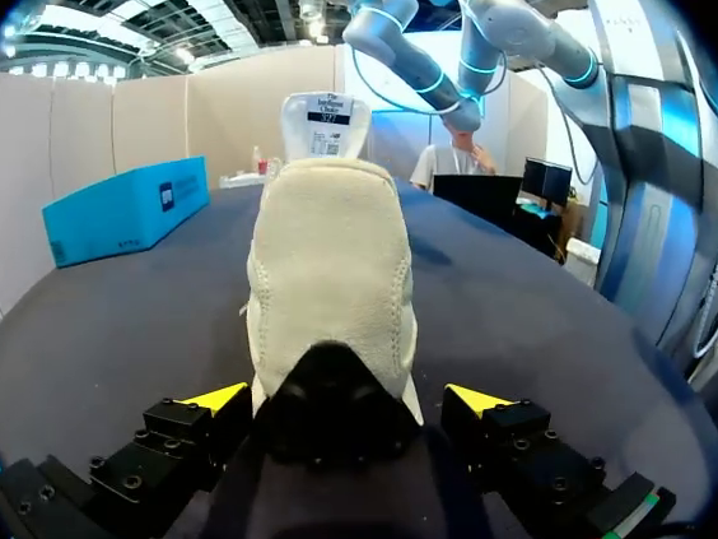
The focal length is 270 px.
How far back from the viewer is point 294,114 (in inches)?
7.32

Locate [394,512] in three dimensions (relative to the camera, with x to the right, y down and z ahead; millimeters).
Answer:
(17, 105, 80)

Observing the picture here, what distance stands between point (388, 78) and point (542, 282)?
1955mm

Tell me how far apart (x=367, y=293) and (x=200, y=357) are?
156 mm

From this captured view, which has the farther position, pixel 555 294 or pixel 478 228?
pixel 478 228

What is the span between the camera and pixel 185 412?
6.0 centimetres

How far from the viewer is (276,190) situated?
69 millimetres

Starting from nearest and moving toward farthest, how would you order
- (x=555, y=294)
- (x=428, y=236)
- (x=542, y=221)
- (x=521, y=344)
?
1. (x=521, y=344)
2. (x=555, y=294)
3. (x=428, y=236)
4. (x=542, y=221)

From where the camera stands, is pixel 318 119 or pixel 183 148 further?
pixel 183 148

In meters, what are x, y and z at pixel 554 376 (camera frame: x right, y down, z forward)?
(0.144, 0.075, 0.147)

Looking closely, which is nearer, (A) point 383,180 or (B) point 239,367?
(A) point 383,180

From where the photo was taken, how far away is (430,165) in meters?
1.41

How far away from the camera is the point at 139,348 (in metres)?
0.16

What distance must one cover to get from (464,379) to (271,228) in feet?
0.49

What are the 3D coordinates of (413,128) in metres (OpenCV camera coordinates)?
(0.448, -1.161, 1.962)

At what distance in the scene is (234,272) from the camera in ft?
0.92

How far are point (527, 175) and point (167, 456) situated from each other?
2.89 meters

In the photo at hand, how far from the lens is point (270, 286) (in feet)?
0.24

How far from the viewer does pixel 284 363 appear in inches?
2.91

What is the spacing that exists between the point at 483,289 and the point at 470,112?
567 mm

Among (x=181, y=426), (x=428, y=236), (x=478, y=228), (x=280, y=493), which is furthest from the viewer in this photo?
(x=478, y=228)

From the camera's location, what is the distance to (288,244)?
2.74 inches

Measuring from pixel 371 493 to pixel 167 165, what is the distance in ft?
1.90
